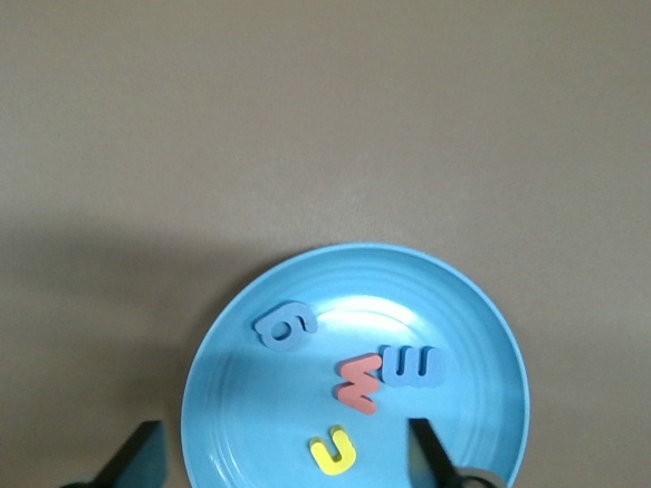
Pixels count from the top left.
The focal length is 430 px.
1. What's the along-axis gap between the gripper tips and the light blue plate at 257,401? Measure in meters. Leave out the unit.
0.085
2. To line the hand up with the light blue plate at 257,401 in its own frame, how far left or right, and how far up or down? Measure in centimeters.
left: 2.2, down: 2.7
